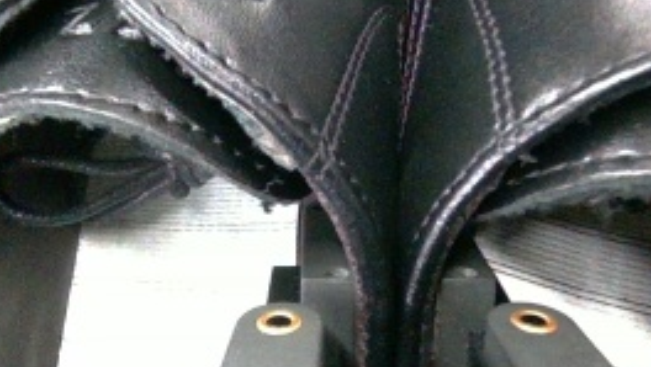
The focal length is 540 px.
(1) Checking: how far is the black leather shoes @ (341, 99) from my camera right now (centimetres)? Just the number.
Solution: 8.3
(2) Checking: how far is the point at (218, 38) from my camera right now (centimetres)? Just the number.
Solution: 7.2
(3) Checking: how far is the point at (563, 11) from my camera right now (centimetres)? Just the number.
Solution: 7.1
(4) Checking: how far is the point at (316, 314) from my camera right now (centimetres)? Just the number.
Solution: 7.1
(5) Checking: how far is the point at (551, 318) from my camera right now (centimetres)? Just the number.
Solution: 7.1
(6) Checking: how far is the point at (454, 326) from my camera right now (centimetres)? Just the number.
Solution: 7.8
